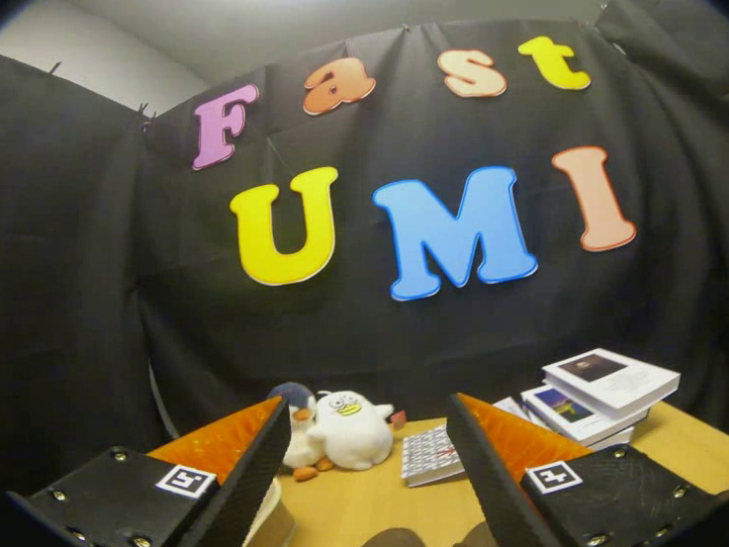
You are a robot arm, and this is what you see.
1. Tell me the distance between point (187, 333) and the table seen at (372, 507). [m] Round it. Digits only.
0.80
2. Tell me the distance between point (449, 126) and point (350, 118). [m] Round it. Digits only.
0.27
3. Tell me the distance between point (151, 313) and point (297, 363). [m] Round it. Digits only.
0.58
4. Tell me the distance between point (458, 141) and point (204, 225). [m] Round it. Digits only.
0.78
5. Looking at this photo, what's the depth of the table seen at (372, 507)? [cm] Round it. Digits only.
40
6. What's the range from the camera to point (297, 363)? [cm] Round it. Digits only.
82
